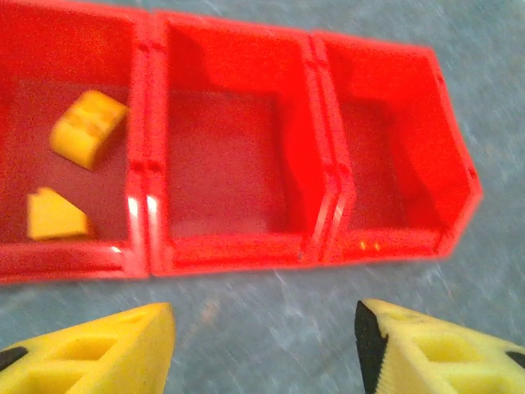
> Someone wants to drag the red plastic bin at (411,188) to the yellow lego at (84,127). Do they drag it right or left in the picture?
left
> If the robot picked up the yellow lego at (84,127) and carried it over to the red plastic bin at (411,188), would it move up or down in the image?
down
